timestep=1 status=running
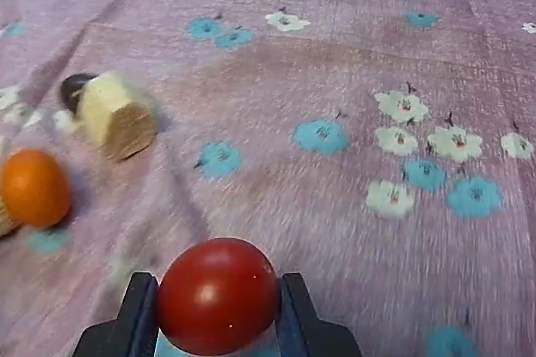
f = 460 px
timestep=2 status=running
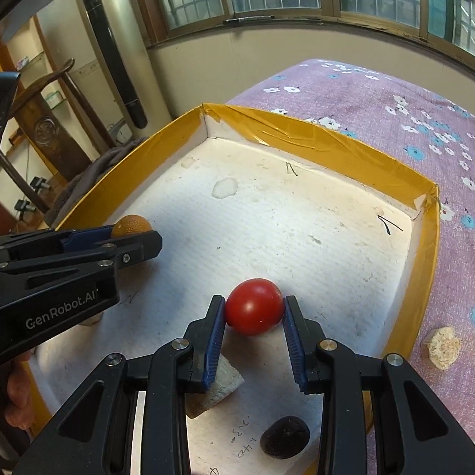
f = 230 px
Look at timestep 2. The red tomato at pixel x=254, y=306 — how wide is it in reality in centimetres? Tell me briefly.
The real-world width of the red tomato at pixel x=254, y=306 is close to 3.1 cm.

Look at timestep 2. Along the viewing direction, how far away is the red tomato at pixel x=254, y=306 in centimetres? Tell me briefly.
The distance from the camera to the red tomato at pixel x=254, y=306 is 10.2 cm.

